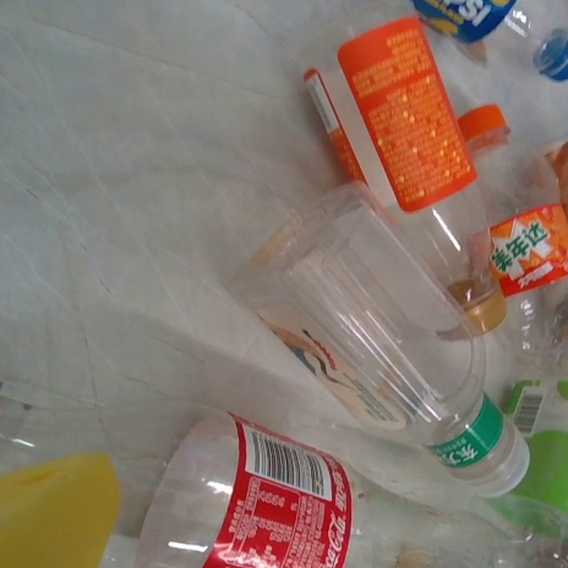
Q1. Would sliding the red-labelled cola bottle seen at <274, 514> a little leftward in the image bring it nearer to the orange-labelled bottle seen at <403, 116>?
A1. no

Q2. Reading the image from its top edge downward, does the red-labelled cola bottle seen at <274, 514> come before the orange-labelled bottle seen at <403, 116>?
A2. no

Q3. If I nudge the red-labelled cola bottle seen at <274, 514> away from the orange-labelled bottle seen at <403, 116>, which way does it travel in the photo, left or right?
A3. left

